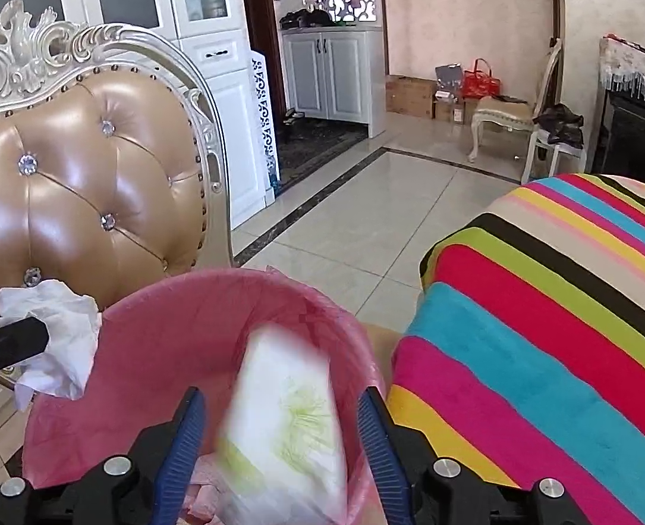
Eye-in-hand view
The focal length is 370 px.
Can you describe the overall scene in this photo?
A gripper is positioned over a bin with a pink plastic liner, and a blurry white and green item is inside the opening. A tufted tan chair with an ornate silver frame stands to the left, and a brightly striped cloth covers a surface to the right. Behind them are a shiny tiled floor, white cabinets and some boxes and bags by the wall.
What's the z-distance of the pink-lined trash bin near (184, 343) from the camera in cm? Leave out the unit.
29.6
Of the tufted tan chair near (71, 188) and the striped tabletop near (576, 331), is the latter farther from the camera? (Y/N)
N.
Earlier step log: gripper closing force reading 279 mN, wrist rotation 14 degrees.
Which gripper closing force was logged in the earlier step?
279 mN
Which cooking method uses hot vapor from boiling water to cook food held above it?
Steaming
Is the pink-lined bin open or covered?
The bin is open at the top.
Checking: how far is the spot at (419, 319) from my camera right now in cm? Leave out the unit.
28.5
